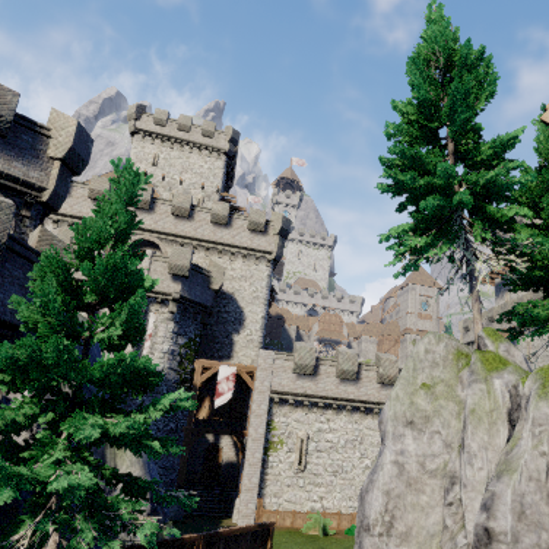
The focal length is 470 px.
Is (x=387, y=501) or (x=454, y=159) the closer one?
(x=387, y=501)

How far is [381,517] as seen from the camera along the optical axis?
28.5 ft

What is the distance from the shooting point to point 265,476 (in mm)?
28965

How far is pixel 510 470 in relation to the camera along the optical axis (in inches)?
237

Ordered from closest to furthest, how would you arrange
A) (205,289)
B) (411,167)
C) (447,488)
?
1. (447,488)
2. (411,167)
3. (205,289)

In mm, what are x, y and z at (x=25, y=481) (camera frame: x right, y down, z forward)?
(-4216, 3623, 8499)

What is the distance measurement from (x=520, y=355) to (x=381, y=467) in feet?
16.0

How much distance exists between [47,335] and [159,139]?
157 ft

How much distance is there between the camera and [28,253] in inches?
661

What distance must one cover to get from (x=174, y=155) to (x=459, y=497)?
52.1 m

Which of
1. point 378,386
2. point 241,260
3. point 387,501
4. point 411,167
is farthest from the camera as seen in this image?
point 241,260

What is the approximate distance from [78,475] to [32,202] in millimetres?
14149

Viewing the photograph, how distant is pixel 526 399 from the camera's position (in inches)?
289

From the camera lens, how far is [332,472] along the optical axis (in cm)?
2952

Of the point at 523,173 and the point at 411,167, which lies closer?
the point at 411,167

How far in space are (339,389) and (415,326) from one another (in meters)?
49.6

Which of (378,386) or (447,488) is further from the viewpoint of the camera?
(378,386)

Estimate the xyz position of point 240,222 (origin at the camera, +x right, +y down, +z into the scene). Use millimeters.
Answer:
(-2488, -4074, 40322)

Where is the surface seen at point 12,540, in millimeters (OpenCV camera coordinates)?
(-5710, 5973, 10817)

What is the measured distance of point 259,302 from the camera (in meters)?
38.8

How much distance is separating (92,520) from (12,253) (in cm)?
1001

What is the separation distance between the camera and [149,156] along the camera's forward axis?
180 ft

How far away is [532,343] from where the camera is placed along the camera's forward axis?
48341 mm
